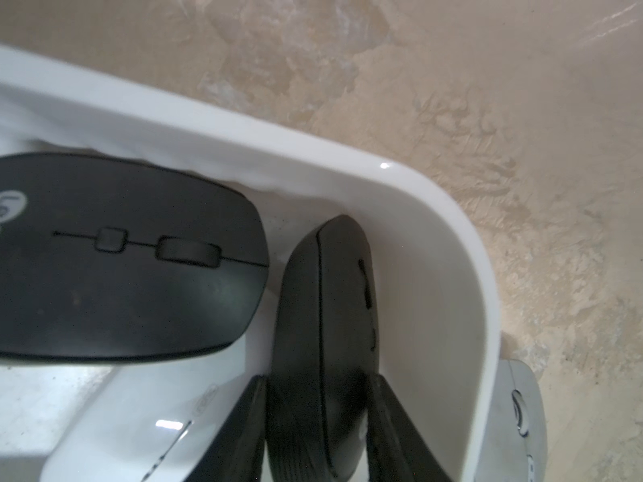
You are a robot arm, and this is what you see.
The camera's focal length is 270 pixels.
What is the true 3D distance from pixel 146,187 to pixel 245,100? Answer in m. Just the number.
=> 0.061
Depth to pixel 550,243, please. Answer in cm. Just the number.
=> 17.9
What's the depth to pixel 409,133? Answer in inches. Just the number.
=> 5.6
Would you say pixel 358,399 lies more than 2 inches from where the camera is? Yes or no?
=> Yes
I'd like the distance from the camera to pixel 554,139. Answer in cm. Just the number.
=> 16.9
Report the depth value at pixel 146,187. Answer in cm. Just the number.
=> 7.9
